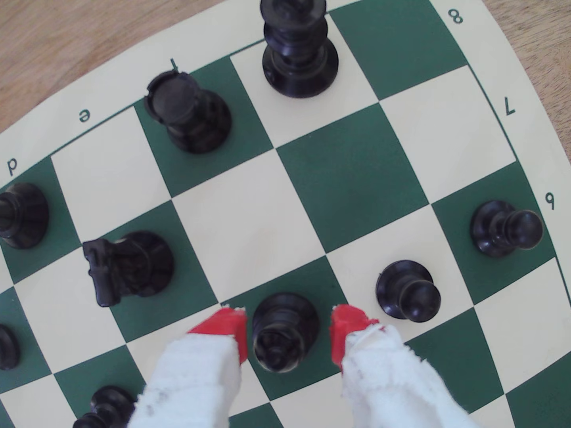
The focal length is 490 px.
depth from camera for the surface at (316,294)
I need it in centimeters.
Close to 14.9cm.
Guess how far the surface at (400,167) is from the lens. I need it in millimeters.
Roughly 150mm from the viewpoint.
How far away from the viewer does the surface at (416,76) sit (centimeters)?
About 15.1cm.
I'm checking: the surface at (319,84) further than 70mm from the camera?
Yes.
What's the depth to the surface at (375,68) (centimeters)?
About 15.2cm.
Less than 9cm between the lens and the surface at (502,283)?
No.
